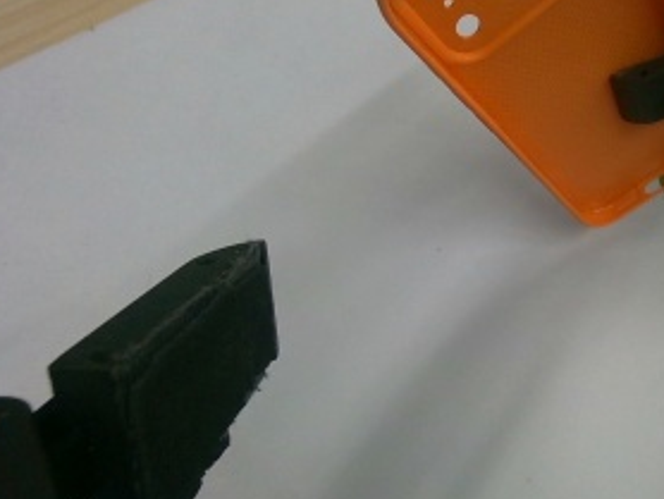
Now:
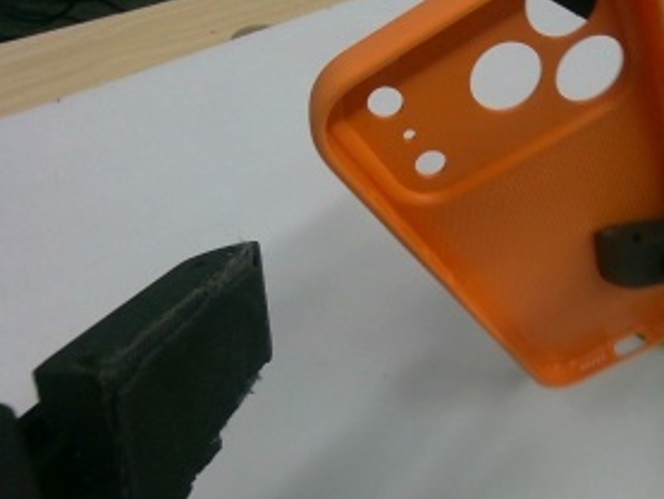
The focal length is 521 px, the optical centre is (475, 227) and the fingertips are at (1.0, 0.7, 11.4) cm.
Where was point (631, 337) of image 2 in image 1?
[659, 178]
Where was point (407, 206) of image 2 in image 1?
[455, 65]
